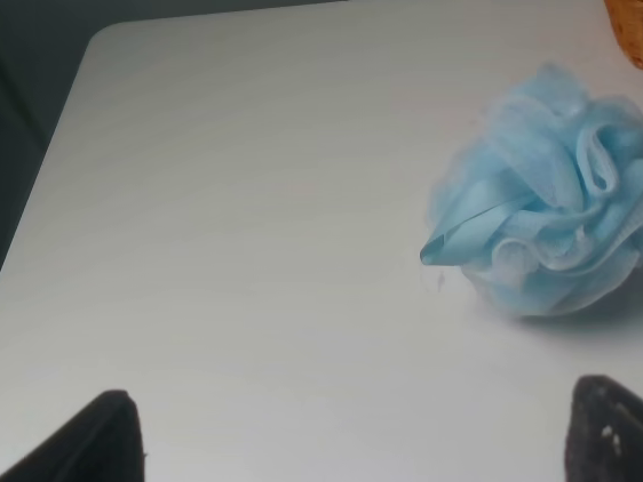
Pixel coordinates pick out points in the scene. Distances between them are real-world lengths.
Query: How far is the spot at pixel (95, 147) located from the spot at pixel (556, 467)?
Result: approximately 42.1 cm
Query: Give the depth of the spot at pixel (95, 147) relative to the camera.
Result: approximately 57.7 cm
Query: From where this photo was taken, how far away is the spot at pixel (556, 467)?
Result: approximately 37.4 cm
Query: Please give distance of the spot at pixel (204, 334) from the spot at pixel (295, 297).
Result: approximately 6.4 cm
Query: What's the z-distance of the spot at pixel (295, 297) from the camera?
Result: approximately 46.0 cm
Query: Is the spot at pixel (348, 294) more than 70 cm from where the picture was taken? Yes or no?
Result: no
